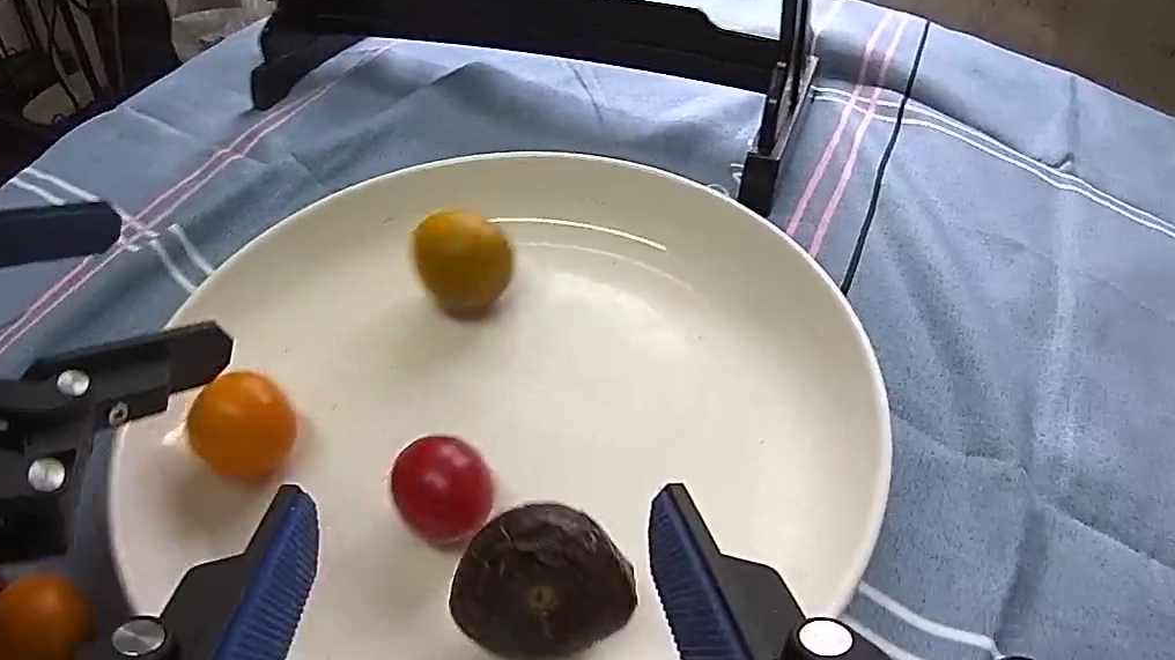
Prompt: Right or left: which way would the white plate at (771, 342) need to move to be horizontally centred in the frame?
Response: left

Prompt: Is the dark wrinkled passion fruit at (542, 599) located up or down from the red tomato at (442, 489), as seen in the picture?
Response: down

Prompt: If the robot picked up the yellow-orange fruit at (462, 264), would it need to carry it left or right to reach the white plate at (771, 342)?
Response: right

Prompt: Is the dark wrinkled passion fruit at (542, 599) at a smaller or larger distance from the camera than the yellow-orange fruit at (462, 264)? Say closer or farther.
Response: closer

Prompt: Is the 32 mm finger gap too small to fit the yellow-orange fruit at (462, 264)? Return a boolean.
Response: true

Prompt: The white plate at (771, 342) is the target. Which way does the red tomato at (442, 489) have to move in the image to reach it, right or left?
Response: right

